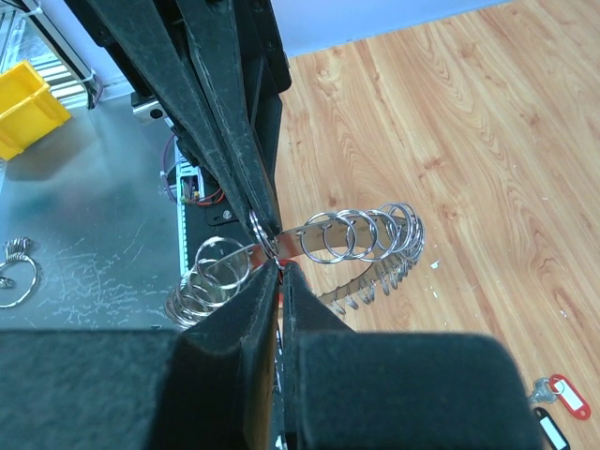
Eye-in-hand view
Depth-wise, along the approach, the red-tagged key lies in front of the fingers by 0.043 m.
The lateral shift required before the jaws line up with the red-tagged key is 0.308 m right.
